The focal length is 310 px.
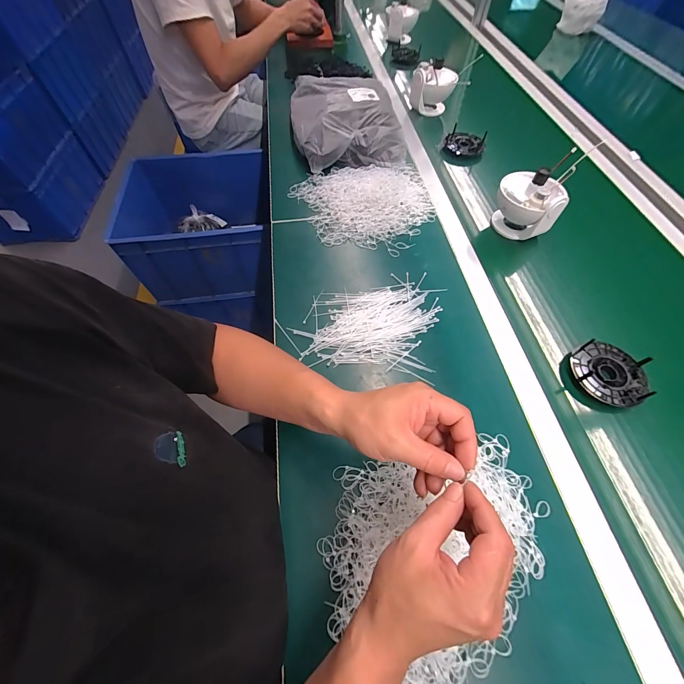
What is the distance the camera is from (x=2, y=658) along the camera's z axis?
0.431 ft

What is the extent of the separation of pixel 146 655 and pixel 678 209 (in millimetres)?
1140

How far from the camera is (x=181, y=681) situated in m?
0.193

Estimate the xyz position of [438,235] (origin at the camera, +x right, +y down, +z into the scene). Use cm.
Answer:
(19.3, -21.4, 61.4)

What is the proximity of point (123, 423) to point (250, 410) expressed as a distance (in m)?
0.166

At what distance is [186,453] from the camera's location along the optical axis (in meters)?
0.257

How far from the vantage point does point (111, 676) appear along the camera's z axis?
0.160m

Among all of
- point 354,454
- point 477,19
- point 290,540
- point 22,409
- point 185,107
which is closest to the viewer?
point 22,409

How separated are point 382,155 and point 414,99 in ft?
0.940

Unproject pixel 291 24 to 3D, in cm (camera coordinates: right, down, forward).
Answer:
(-15.0, -94.4, 90.9)

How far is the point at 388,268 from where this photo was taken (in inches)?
22.12

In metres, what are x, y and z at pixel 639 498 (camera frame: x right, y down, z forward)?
(0.362, 0.190, 0.373)

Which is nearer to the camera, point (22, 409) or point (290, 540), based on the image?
point (22, 409)

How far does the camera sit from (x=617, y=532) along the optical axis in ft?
1.199

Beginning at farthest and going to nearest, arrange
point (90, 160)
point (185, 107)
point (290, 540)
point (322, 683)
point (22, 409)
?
point (90, 160) > point (185, 107) > point (290, 540) > point (322, 683) > point (22, 409)

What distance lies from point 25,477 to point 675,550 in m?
0.596

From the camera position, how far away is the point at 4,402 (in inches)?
6.33

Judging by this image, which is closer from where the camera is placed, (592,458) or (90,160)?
(592,458)

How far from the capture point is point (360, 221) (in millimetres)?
619

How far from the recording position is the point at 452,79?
2.686 ft

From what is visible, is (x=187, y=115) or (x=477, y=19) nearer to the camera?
(x=187, y=115)

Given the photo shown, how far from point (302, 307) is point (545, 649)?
50.1 cm

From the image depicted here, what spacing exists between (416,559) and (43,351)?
27.8cm
